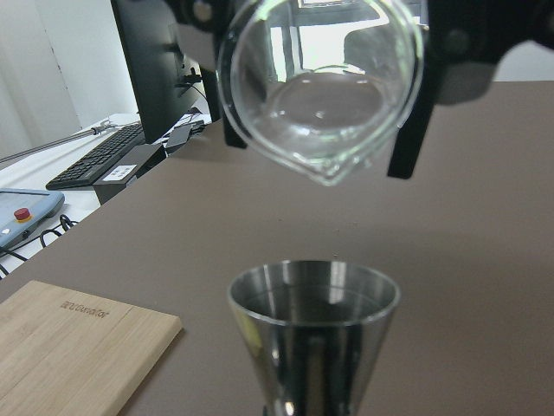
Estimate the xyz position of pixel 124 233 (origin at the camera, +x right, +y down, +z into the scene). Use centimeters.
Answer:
(-24.5, 3.7, 64.3)

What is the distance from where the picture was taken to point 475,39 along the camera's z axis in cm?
9.9

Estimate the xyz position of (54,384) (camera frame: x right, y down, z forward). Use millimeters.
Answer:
(-214, 167, 385)

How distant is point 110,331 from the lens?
438 millimetres

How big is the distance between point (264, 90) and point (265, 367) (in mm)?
79

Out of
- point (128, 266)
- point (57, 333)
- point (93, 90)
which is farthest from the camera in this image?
point (93, 90)

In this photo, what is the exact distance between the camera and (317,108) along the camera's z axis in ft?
0.399

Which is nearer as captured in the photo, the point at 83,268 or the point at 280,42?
the point at 280,42

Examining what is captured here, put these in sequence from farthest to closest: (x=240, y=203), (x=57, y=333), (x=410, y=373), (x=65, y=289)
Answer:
(x=240, y=203) → (x=65, y=289) → (x=57, y=333) → (x=410, y=373)

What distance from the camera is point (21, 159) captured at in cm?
132.3

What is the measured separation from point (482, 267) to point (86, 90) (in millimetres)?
2276

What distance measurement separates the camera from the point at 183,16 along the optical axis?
0.355ft

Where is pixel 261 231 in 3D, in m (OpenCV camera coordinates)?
(-0.023, 0.032, 0.603)

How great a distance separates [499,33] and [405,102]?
0.090ft

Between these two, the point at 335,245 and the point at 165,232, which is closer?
the point at 335,245

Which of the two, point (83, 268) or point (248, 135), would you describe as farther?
point (83, 268)

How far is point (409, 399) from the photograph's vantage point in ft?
1.150

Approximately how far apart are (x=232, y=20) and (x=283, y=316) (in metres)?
0.092

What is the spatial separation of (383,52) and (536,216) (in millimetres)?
561

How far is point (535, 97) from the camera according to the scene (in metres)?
0.970

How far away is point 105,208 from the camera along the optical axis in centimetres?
72.3

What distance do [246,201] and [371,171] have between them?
23.6cm

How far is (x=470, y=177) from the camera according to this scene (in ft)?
2.209
